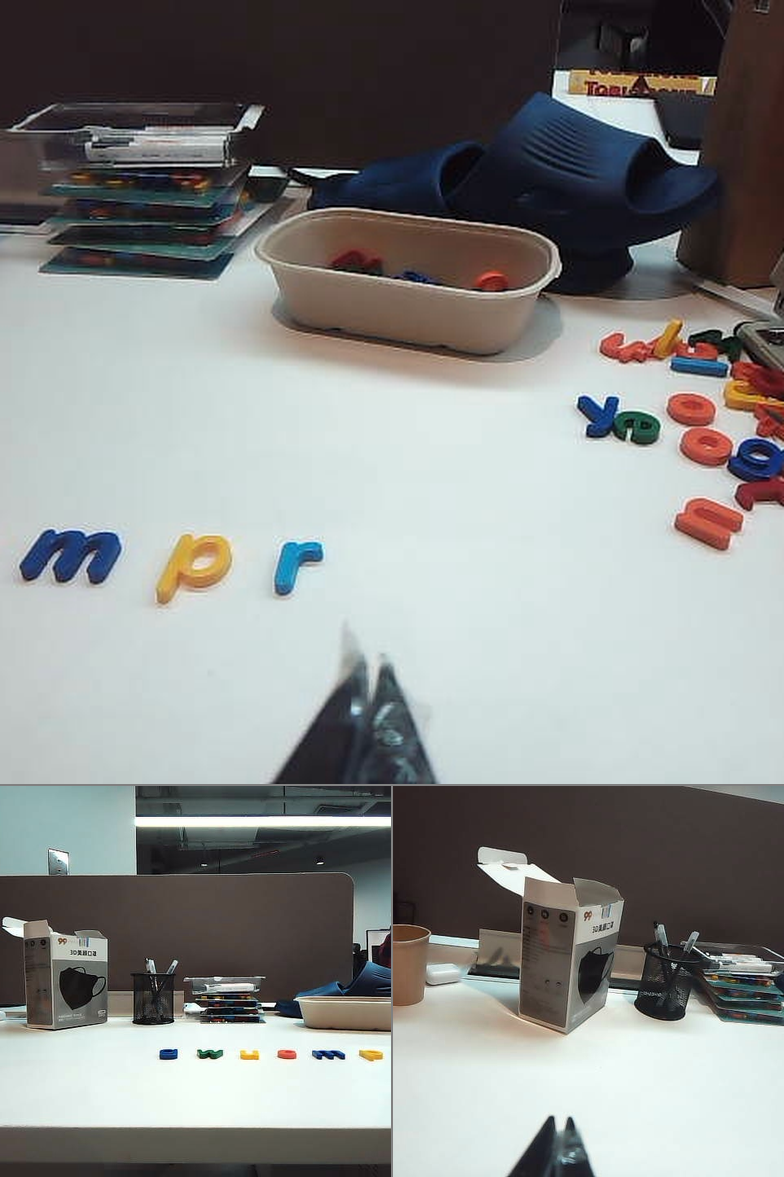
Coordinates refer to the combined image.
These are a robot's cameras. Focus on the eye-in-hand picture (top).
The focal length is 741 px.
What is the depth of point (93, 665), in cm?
25.8
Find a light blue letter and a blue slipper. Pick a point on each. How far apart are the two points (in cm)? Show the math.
Light blue letter: pixel (296, 564), depth: about 29.5 cm
Blue slipper: pixel (561, 181), depth: about 49.4 cm
Gap across the image: about 24.9 cm
Depth gap = 49.4 - 29.5 = 19.9 cm
Distance = sqrt(gap across the image^2 + depth gap^2) = sqrt(24.9^2 + 19.9^2) = 31.9 cm
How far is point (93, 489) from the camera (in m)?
0.338
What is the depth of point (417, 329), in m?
0.447
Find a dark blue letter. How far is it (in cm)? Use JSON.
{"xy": [72, 557], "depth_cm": 29.6}
